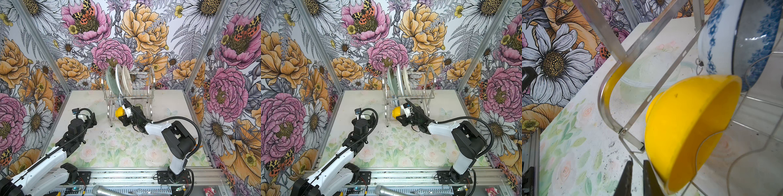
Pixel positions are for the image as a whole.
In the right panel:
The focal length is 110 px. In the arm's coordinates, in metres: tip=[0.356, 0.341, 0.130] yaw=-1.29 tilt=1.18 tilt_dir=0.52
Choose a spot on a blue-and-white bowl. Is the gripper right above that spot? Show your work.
Blue-and-white bowl: at (721, 42)
Where the gripper would land: (671, 178)
Offset right in the image ~ 0.094 m
Offset up in the image ~ 0.080 m
Image right, in the arm's axes = (cos(yaw), sin(yaw)) = (cos(-1.29), sin(-1.29)) = (0.277, -0.961)
Image up, in the arm's axes = (-sin(yaw), cos(yaw)) = (0.961, 0.277)
Move = offset right * image right + offset up * image up = 0.094 * (0.277, -0.961) + 0.080 * (0.961, 0.277) = (0.103, -0.068) m
Target = tip + move = (0.356, 0.341) + (0.103, -0.068) = (0.459, 0.273) m
Length of the move = sqrt(0.103**2 + (-0.068)**2) = 0.123 m
Lined up (within 0.02 m)? 0.123 >= 0.02, so no
